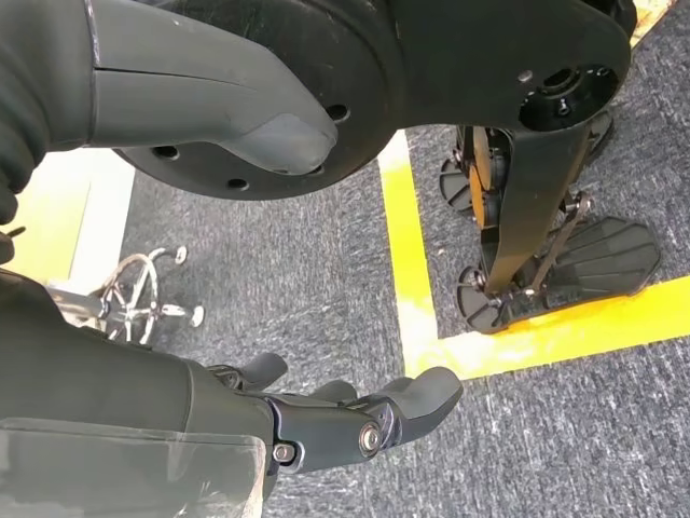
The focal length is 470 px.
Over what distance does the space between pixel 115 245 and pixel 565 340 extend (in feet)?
5.13

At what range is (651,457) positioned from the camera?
535 millimetres

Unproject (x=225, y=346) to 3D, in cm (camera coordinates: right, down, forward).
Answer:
(-29.4, 21.7, 113.4)

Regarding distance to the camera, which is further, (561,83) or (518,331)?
(518,331)

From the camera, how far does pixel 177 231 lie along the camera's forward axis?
148.3 centimetres

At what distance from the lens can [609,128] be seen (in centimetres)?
68.3

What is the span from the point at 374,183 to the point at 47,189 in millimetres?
1296

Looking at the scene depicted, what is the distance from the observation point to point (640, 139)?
25.60 inches

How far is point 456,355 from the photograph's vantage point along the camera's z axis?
73.3 cm

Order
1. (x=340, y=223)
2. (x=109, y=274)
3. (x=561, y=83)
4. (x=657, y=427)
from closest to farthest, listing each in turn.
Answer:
(x=561, y=83)
(x=657, y=427)
(x=340, y=223)
(x=109, y=274)

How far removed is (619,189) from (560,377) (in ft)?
0.89

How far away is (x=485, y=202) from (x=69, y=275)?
5.286ft

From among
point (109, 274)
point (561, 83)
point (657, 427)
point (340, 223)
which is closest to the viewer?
point (561, 83)

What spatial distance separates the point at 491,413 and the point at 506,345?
0.329ft

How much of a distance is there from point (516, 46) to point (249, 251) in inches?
40.21

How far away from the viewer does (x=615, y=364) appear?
58.7 cm

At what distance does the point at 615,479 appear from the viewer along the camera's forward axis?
1.807ft

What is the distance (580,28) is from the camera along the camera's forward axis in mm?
224

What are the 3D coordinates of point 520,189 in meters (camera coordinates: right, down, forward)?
(0.137, -0.054, 0.368)

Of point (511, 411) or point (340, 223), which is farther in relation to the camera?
point (340, 223)

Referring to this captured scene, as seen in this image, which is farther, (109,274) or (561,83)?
(109,274)

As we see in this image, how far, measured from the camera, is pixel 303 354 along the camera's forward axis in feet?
3.13

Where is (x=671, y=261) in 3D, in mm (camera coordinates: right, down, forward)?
(404, 3, 582)
